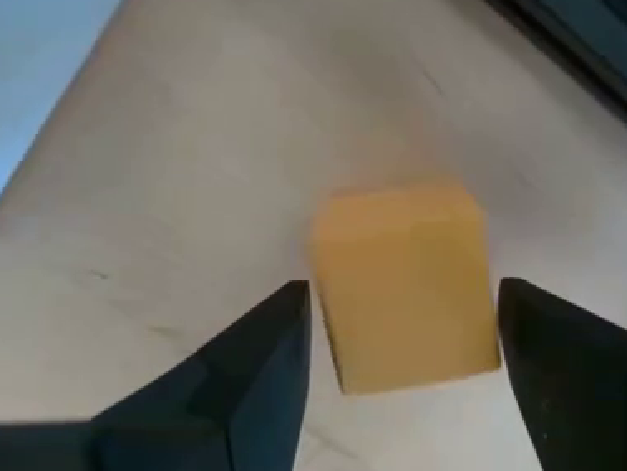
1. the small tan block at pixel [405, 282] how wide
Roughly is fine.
3 cm
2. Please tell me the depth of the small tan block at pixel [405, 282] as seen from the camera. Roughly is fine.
10 cm
